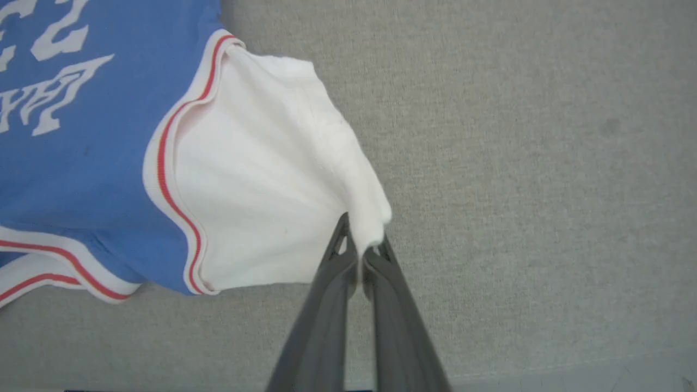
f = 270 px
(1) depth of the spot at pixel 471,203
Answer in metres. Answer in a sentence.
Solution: Looking through the camera, the spot at pixel 471,203 is about 0.171 m away.
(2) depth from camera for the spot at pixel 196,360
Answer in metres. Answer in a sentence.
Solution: The estimated depth of the spot at pixel 196,360 from the camera is 0.172 m.
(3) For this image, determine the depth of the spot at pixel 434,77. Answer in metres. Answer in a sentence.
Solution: Looking through the camera, the spot at pixel 434,77 is about 0.173 m away.
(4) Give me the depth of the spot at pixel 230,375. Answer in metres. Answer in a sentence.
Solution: Seen from the camera, the spot at pixel 230,375 lies at a depth of 0.171 m.
